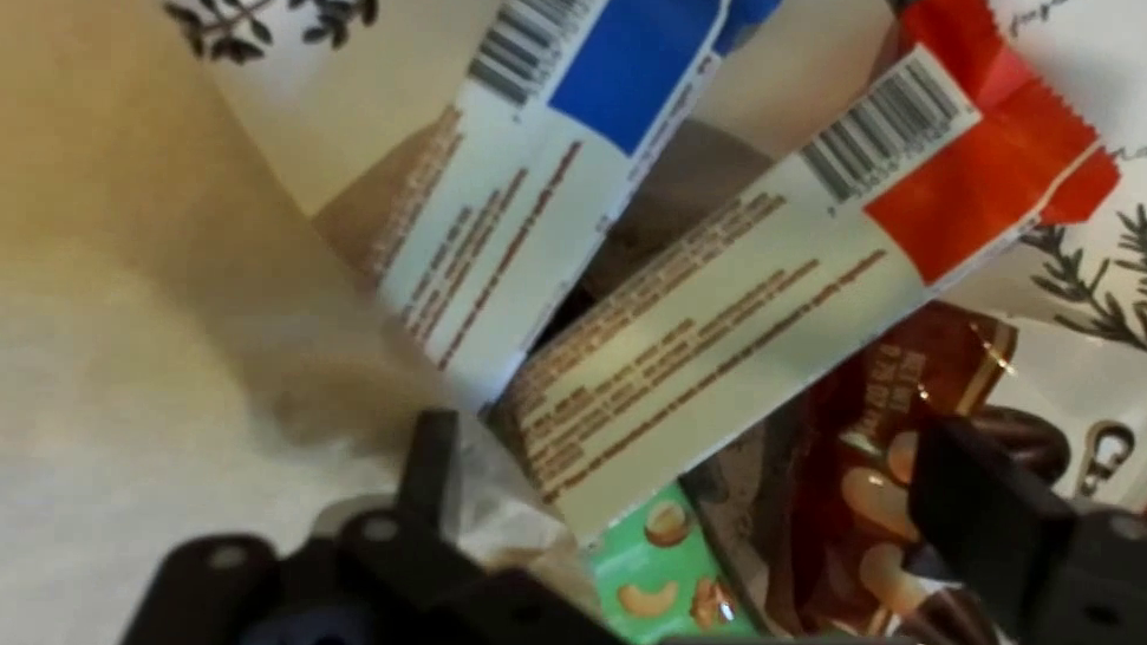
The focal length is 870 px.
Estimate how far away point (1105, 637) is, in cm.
8.8
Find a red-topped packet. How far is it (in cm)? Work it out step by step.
Location: (959, 158)
Endpoints: (513, 427), (1042, 83)
Size in the image = sqrt((1042 - 513)^2 + (427 - 83)^2) = 631 px
True size ≈ 10.8 cm
Distance = focal length * true size / size in the image = 870 * 10.8 / 631 = 14.9 cm
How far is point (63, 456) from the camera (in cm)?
14.7
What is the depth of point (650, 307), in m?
0.16
